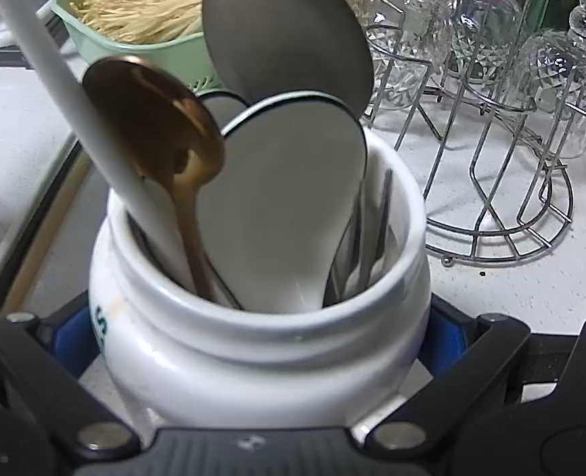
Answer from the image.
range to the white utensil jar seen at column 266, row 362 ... 0.076 metres
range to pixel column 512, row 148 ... 0.312 metres
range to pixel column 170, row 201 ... 0.083 metres
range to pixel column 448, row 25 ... 0.256 metres
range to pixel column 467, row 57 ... 0.273 metres
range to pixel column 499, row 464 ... 0.053 metres
